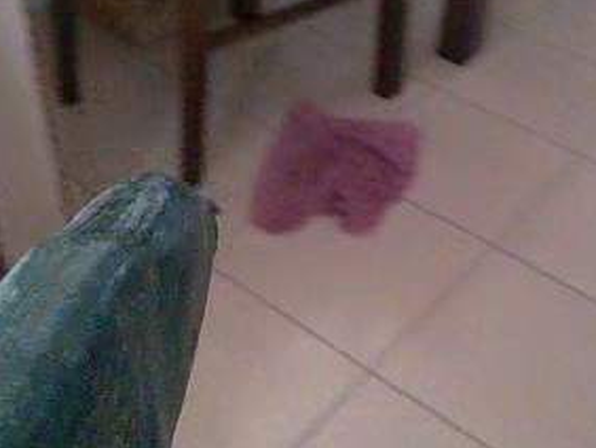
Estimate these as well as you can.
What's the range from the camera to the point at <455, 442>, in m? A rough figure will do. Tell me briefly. Around 0.97 m.
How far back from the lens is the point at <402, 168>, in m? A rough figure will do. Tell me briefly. 1.29 m from the camera.
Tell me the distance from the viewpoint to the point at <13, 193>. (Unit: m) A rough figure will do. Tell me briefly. It's 1.01 m away.
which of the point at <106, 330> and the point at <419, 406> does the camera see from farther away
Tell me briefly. The point at <419, 406> is more distant.
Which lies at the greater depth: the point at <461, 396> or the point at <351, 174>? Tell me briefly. That would be the point at <351, 174>.
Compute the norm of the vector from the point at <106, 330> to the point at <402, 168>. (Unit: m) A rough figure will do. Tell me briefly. My estimate is 1.24 m.
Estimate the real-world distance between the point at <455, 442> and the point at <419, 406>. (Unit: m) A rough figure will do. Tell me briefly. I'd say 0.06 m.
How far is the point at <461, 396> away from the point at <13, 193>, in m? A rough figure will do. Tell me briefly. It comes to 0.57 m.
